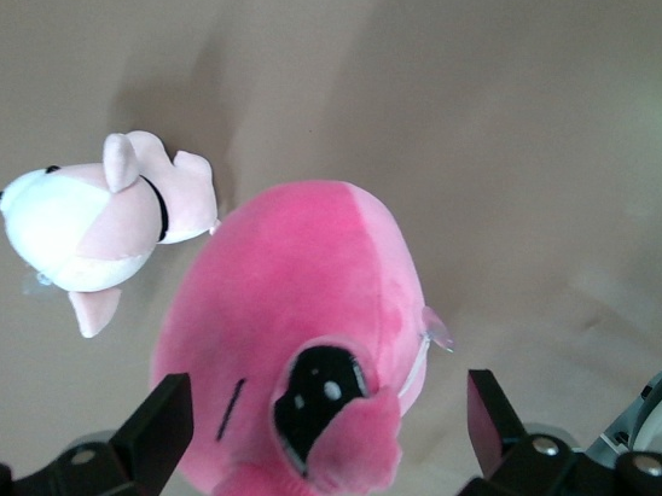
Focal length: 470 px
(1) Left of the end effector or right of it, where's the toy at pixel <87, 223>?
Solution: left
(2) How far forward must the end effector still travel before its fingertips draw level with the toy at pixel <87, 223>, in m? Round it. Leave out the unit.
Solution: 0.18
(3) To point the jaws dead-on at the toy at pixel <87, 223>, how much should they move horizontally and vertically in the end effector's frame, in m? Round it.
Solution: left 0.19, up 0.03
